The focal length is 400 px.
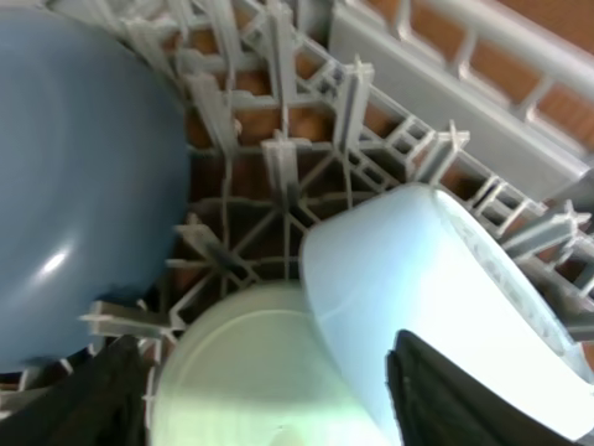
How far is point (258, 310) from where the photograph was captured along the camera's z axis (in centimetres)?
15.2

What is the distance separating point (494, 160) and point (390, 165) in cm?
5.7

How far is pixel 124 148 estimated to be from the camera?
0.174 m

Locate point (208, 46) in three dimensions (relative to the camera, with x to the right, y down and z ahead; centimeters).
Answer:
(-6.6, -13.1, 29.1)

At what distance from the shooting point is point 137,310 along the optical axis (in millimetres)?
191

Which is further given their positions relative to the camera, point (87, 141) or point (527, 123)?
point (527, 123)

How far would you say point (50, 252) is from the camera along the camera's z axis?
159 mm

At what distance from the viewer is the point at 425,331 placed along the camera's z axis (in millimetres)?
122

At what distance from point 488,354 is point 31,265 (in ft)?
0.559

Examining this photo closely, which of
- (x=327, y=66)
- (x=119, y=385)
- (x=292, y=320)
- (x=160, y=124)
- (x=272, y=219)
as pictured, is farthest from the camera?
(x=327, y=66)

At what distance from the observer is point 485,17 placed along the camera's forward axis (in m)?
0.183

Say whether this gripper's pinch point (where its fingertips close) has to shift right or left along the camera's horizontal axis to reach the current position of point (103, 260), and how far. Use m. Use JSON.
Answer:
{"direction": "left", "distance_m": 0.075}

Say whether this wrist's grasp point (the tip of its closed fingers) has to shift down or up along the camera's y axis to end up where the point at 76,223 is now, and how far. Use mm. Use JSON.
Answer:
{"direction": "up", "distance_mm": 34}

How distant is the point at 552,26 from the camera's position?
0.301 meters

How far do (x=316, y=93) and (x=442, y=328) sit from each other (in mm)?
192

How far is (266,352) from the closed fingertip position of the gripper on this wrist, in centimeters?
5.2

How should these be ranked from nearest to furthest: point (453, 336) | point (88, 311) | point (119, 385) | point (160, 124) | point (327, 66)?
point (119, 385), point (453, 336), point (88, 311), point (160, 124), point (327, 66)

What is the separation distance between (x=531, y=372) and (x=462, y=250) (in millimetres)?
38

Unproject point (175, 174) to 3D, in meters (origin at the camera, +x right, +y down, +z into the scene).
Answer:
(-0.061, -0.024, 0.195)

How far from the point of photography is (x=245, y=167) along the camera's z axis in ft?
0.871

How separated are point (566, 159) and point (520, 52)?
0.059 m

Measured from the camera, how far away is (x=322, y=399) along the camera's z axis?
0.457ft

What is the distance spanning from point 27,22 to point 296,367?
207 millimetres

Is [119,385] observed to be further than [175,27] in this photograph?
No

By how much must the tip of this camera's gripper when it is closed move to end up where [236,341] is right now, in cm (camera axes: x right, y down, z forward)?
(-1.3, 0.9, 5.3)

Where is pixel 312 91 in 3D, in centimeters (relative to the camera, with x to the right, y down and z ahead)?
(1.0, -8.8, 27.1)
